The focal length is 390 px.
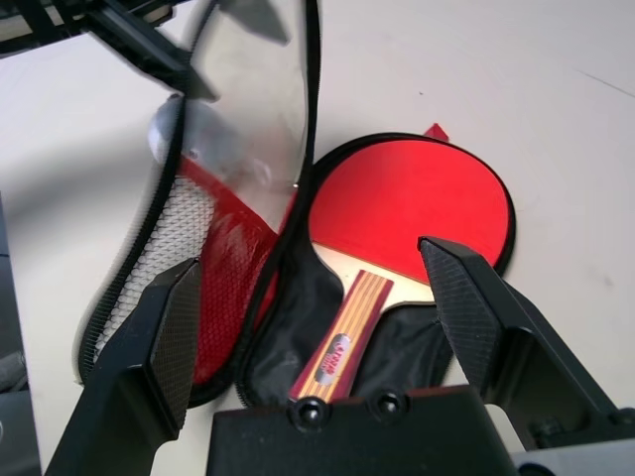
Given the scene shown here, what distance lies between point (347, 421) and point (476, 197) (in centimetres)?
26.3

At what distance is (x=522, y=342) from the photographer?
0.269 feet

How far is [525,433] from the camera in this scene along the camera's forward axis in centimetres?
8.4

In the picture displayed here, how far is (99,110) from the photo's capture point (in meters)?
0.396

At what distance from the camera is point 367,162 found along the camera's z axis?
1.042 feet

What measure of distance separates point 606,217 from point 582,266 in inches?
1.87

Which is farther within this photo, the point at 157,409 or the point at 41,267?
the point at 41,267

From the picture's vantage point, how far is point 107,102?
402mm

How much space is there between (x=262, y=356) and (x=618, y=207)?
0.916 ft

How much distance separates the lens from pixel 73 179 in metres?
0.350

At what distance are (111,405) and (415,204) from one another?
0.839ft

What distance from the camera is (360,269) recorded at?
27.7 cm

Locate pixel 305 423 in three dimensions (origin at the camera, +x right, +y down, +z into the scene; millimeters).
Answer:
(-1, 30, 62)

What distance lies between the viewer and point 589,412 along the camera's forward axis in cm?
6.6

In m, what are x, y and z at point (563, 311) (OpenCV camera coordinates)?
(0.164, 0.049, 0.253)

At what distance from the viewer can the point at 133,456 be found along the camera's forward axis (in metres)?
0.077

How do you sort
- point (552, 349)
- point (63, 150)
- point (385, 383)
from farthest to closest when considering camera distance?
point (63, 150)
point (385, 383)
point (552, 349)

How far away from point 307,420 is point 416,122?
0.335 meters

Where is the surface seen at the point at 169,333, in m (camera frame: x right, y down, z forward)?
(-0.033, 0.022, 0.091)

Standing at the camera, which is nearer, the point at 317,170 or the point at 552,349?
the point at 552,349

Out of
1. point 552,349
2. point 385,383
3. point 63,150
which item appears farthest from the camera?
point 63,150

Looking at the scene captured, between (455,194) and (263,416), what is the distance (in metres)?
0.263

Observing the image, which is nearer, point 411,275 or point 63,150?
point 411,275
